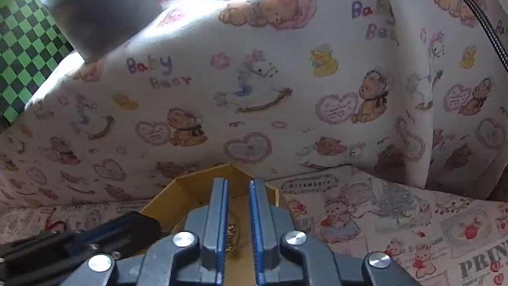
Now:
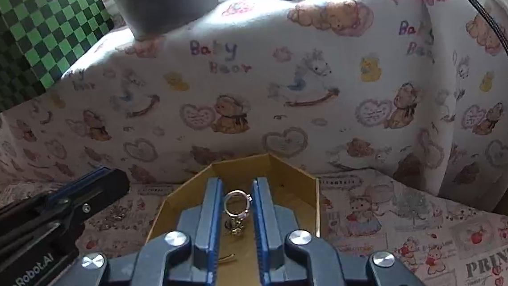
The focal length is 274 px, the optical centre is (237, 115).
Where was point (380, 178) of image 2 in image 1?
[356, 176]
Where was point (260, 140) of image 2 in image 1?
[221, 149]
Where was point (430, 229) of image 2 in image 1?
[418, 227]
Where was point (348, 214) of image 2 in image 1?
[323, 219]
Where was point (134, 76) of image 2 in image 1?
[86, 100]
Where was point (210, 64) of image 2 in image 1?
[150, 80]
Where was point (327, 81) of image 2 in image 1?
[276, 81]
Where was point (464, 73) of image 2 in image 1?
[439, 51]
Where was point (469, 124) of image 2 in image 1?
[453, 106]
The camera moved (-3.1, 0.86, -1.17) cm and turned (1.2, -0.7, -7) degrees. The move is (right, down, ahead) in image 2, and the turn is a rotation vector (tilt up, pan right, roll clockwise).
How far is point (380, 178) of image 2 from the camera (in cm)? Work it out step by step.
In image 1: (356, 176)
Lens distortion: too large to triangulate
Depth ≈ 20.0 cm
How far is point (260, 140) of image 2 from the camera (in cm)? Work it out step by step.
In image 1: (221, 149)
Lens distortion: small
Without the rotation = (221, 149) rotated by (-1.2, 0.7, 7) degrees = (220, 153)
Disparity in x = 220 - 260 = -40 px
Pixels from centre = 220 - 237 = -17 px
Depth = (focal length · move right - pixels from centre · move ahead) / disparity = (274 · (-3.1) - (-17) · (-1.17)) / (-40) = (-849.4 - 19.89) / (-40) = -869.29 / (-40) = 21.7 cm
